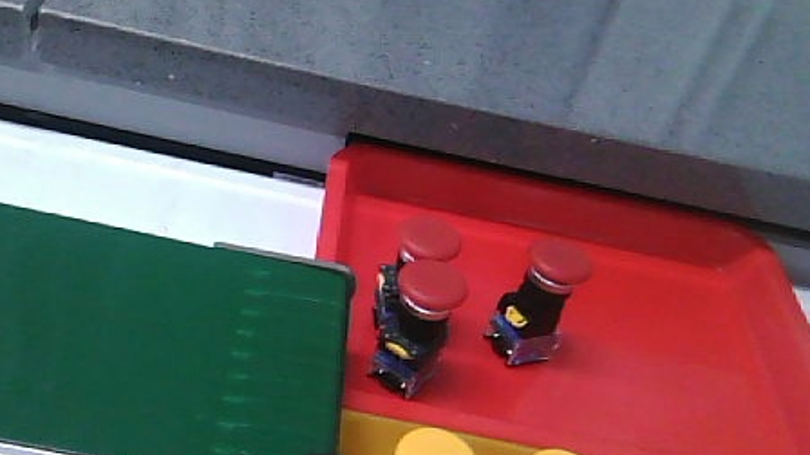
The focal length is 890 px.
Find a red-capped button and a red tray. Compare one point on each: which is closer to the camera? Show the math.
Red-capped button: at (429, 237), depth ≈ 50.9 cm
Red tray: at (689, 372), depth ≈ 57.6 cm
Comparison: 50.9 < 57.6
Answer: red-capped button
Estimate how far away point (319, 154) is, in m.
0.651
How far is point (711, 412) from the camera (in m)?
0.552
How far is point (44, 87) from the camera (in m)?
0.636
